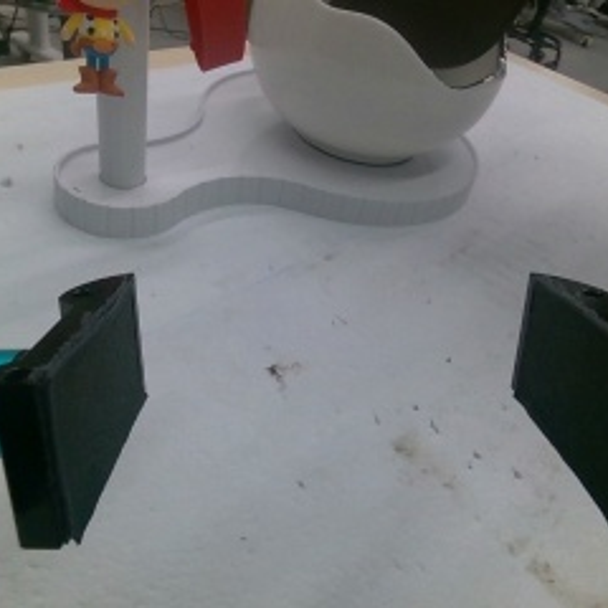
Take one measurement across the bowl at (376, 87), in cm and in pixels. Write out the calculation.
Physical size ≈ 11.6 cm
Edges: (259, 82), (500, 82)
Apparent size = 500 − 259 = 241 px
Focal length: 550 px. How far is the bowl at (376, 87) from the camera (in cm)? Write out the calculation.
Distance from the camera = focal length × physical size ÷ apparent size = 550 × 11.6 ÷ 241 = 26.5 cm
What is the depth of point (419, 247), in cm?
27.3
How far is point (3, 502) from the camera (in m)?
0.138
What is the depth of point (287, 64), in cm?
25.6
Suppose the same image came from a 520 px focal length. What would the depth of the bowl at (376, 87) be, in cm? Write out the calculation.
Distance from the camera = focal length × physical size ÷ apparent size = 520 × 11.6 ÷ 241 = 25.0 cm
